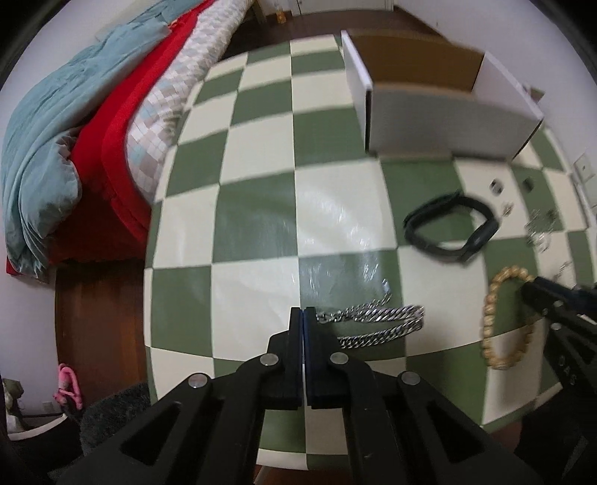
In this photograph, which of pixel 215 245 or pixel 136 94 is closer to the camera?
pixel 215 245

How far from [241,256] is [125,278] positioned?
896mm

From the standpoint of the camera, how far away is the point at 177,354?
0.555ft

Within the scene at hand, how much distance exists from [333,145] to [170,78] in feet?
1.30

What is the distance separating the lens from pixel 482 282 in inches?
5.35

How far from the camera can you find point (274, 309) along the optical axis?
16.4 cm

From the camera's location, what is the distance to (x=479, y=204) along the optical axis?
13.1 cm

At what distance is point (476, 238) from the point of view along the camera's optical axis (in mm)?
117

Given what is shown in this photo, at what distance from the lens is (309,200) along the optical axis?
0.593ft

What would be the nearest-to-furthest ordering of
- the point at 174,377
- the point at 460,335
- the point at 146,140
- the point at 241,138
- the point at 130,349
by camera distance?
1. the point at 460,335
2. the point at 174,377
3. the point at 241,138
4. the point at 146,140
5. the point at 130,349

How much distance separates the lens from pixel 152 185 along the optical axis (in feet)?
0.95

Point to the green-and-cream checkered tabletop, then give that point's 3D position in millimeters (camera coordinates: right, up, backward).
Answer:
(261,231), at (-31, 17, -182)

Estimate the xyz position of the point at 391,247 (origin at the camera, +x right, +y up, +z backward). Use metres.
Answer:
(0.066, 0.004, -0.159)

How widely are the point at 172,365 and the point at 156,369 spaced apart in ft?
0.08

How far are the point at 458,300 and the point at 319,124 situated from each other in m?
0.20

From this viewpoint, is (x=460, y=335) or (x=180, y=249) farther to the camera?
(x=180, y=249)

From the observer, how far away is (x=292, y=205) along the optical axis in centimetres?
18.3

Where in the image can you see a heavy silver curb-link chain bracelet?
(377,324)

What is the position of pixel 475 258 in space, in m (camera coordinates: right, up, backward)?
(0.138, -0.004, -0.142)
